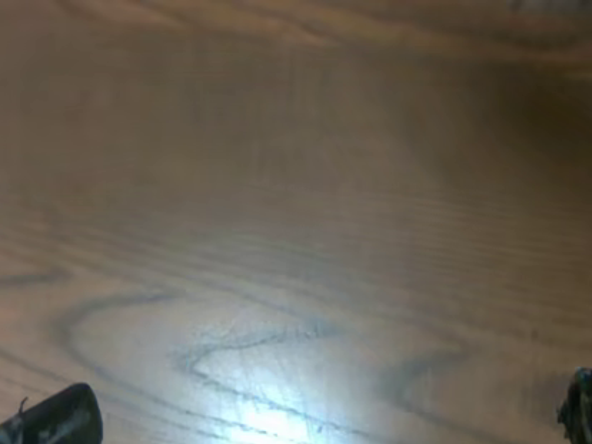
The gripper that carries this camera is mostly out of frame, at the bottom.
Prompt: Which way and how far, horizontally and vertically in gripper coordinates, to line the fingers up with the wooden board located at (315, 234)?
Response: Left 4 millimeters and down 43 millimeters.

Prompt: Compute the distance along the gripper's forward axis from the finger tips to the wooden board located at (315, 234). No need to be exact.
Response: ~212 millimeters.

